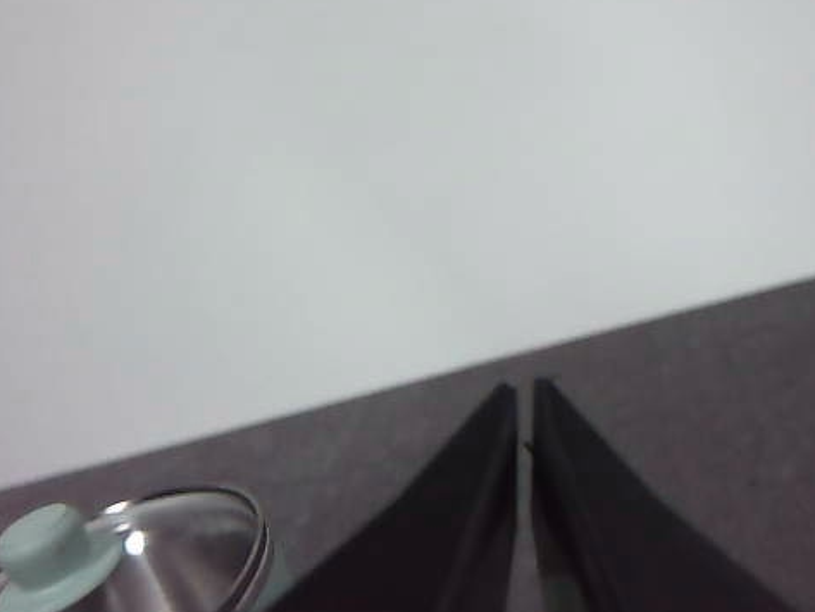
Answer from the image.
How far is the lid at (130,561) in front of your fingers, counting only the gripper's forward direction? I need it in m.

0.158 m.

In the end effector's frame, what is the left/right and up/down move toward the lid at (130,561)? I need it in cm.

17.0 cm left / 18.7 cm down.

